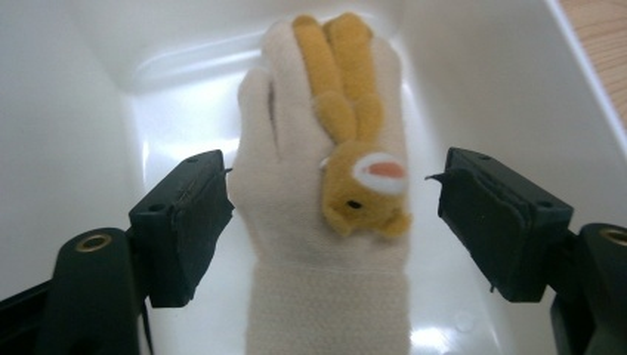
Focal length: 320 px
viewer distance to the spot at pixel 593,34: 228 mm.
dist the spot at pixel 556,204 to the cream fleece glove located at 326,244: 96 mm.
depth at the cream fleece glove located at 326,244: 149 mm.
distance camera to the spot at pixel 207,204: 86 mm.
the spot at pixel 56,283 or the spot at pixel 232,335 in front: The spot at pixel 56,283.
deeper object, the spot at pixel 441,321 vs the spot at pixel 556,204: The spot at pixel 441,321.
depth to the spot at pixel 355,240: 154 mm.
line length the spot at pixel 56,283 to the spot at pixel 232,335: 139 mm.
